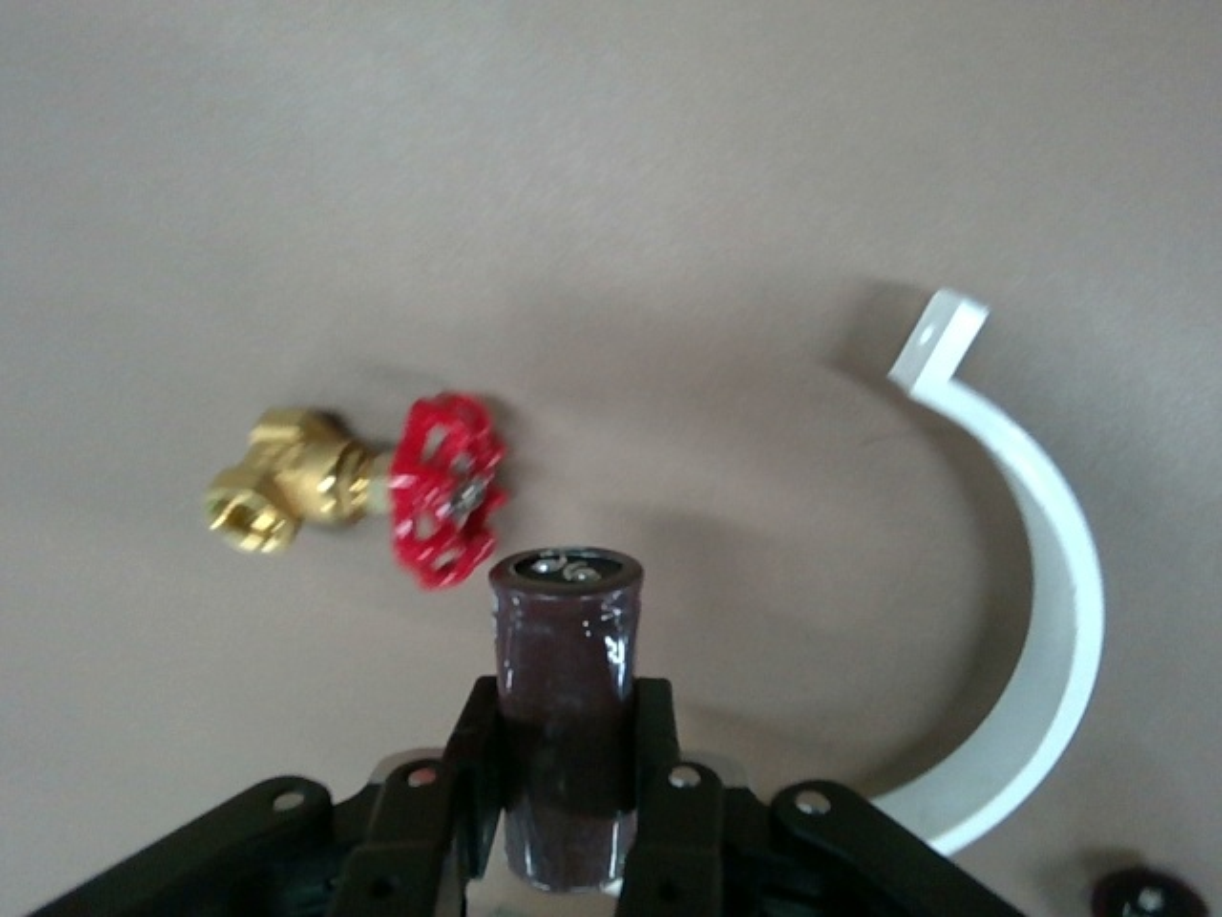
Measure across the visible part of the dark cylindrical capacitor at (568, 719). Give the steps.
Real size ≈ 2.4 cm
Endpoints: (505, 719), (631, 719)
Apparent size = 631 - 505 = 126 px
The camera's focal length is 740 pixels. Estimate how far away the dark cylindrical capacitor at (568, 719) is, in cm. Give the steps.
Distance from the camera = focal length × real size / apparent size = 740 × 2.4 / 126 = 14.1 cm
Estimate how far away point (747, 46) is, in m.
0.19
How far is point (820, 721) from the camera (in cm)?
23.3
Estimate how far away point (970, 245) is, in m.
0.19
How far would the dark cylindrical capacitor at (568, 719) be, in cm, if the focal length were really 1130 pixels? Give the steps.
Distance from the camera = focal length × real size / apparent size = 1130 × 2.4 / 126 = 21.5 cm
